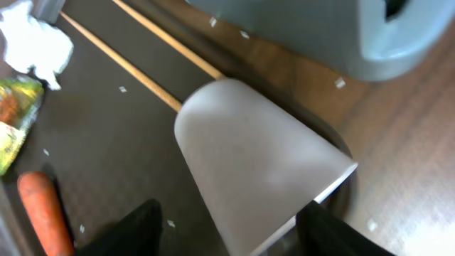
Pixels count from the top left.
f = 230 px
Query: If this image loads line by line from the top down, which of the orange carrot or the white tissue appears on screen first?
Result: The white tissue
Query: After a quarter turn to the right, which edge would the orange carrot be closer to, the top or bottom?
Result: Top
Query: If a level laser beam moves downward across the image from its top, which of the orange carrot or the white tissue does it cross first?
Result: The white tissue
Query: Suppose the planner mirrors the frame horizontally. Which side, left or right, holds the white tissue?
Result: Right
